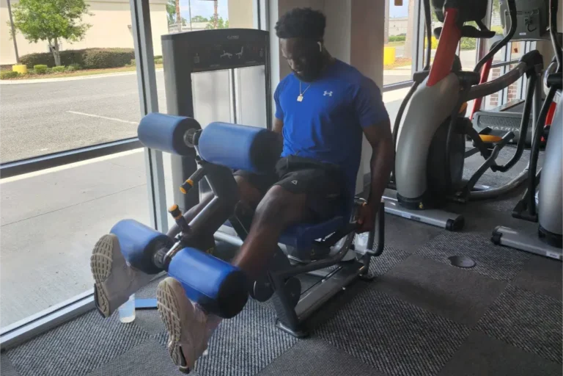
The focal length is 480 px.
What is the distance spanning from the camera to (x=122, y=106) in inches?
191

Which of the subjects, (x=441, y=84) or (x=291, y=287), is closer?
(x=291, y=287)

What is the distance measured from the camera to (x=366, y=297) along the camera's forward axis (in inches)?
94.3

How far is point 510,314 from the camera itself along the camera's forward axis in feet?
7.34

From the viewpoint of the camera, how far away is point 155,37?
8.18 feet

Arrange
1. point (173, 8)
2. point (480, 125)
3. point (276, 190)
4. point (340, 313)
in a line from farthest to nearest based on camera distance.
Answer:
point (480, 125) > point (173, 8) > point (340, 313) > point (276, 190)

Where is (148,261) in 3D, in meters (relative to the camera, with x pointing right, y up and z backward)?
(-0.46, -0.25, -1.64)

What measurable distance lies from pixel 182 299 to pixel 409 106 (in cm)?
233

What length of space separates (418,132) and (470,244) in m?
0.79

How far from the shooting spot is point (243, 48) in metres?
2.62

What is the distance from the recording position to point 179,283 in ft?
4.79

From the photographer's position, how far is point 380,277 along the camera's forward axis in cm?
259

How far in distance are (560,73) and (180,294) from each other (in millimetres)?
2457

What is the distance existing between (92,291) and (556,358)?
83.9 inches

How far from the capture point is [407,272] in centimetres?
264

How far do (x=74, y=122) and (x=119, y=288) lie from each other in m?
2.08

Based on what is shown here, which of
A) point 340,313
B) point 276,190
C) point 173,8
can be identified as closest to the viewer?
point 276,190

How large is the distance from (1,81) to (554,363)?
267 centimetres

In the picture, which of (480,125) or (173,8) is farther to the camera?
(480,125)

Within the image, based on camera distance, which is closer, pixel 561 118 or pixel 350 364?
pixel 350 364

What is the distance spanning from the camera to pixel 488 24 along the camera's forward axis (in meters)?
5.83

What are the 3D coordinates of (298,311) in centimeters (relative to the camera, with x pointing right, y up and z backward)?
(8, -56, -218)

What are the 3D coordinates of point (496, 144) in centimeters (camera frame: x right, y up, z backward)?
(169, 34, -375)
